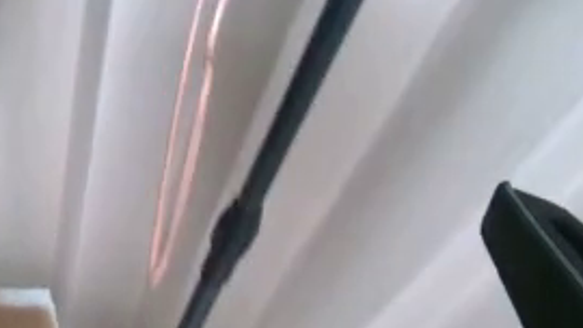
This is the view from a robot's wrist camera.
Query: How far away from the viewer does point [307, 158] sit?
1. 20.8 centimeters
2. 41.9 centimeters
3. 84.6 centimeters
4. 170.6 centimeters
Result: 3.
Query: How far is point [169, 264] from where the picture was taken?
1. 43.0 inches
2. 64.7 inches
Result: 1.
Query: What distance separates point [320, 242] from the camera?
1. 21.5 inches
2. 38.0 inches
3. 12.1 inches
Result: 2.
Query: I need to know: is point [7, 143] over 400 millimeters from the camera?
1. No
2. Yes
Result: 2.
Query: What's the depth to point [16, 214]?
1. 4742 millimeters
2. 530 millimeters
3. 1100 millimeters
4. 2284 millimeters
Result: 3.
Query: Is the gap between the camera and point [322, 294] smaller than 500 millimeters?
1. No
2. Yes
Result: 1.
